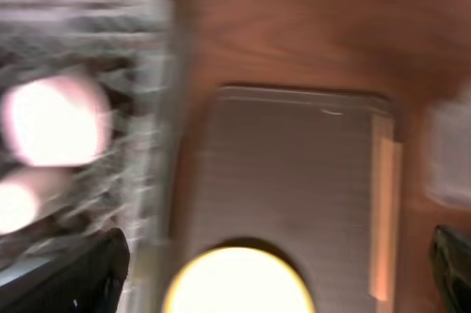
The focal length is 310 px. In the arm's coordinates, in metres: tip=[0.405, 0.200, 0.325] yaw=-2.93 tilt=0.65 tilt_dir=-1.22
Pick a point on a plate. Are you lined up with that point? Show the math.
Plate: at (233, 280)
Going straight down, the gripper lands at: (298, 219)
Offset right in the image ~ -0.088 m
Offset up in the image ~ -0.080 m
Image right, in the arm's axes = (cos(yaw), sin(yaw)) = (cos(-2.93), sin(-2.93)) = (-0.978, -0.210)
Image up, in the arm's axes = (-sin(yaw), cos(yaw)) = (0.210, -0.978)
Move = offset right * image right + offset up * image up = -0.088 * (-0.978, -0.210) + (-0.080) * (0.210, -0.978) = (0.069, 0.097) m
Target = tip + move = (0.405, 0.200) + (0.069, 0.097) = (0.474, 0.297) m
Distance to move = sqrt(0.069**2 + 0.097**2) = 0.119 m
Lined up (within 0.02 m)? 0.119 >= 0.02, so no
